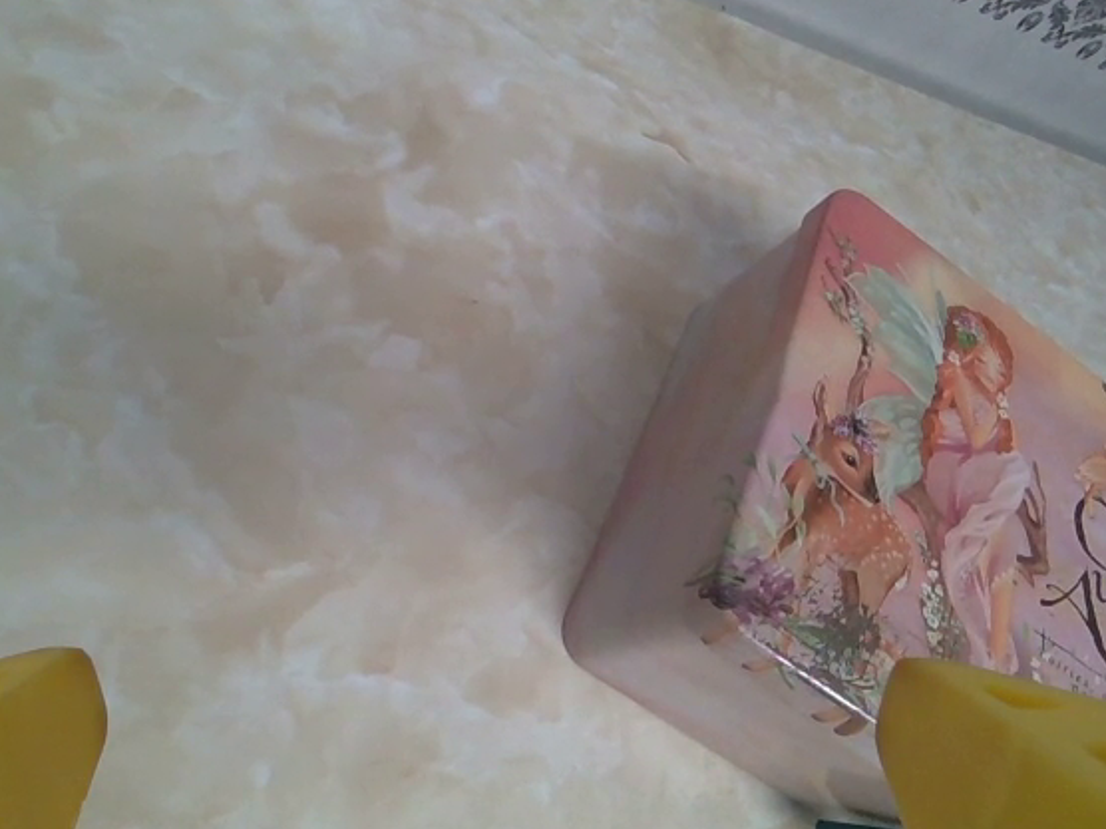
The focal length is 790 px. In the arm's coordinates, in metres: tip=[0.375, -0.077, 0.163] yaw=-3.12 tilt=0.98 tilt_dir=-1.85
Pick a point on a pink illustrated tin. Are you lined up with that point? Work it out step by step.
Pink illustrated tin: at (876, 478)
Spot straight below the gripper: (268, 750)
Offset right in the image ≈ 0.148 m
Offset up in the image ≈ 0.073 m
Image right, in the arm's axes = (cos(yaw), sin(yaw)) = (cos(-3.12), sin(-3.12)) = (-1.000, -0.022)
Image up, in the arm's axes = (-sin(yaw), cos(yaw)) = (0.022, -1.000)
Move = offset right × image right + offset up × image up = 0.148 × (-1.000, -0.022) + 0.073 × (0.022, -1.000) = (-0.146, -0.076) m
Target = tip + move = (0.375, -0.077) + (-0.146, -0.076) = (0.229, -0.153) m
Distance to move = √((-0.146)² + (-0.076)²) = 0.165 m
Lined up (within 0.02 m)? 0.165 ≥ 0.02, so no
